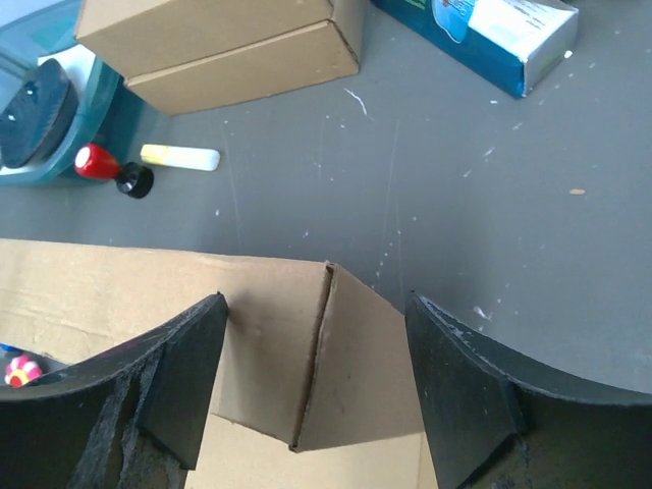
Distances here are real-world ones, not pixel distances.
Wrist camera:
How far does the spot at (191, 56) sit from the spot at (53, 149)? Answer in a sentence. Going straight from the spot at (53, 149) to the spot at (191, 56) covers 24.9 cm.
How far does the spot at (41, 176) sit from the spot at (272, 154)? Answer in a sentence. Going straight from the spot at (272, 154) to the spot at (41, 176) covers 26.2 cm.
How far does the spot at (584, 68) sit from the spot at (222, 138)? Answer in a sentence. Going straight from the spot at (222, 138) to the spot at (584, 68) covers 33.9 cm.
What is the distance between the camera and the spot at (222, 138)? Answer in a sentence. The photo places the spot at (222, 138) at a depth of 44.0 cm.
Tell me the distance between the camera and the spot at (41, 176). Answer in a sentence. By my estimate, the spot at (41, 176) is 43.4 cm from the camera.
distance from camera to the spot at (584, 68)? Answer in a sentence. The spot at (584, 68) lies at roughly 28.6 cm from the camera.
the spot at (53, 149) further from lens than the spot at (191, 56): yes
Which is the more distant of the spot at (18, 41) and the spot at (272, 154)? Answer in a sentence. Of the two, the spot at (18, 41) and the spot at (272, 154), the farther is the spot at (18, 41).
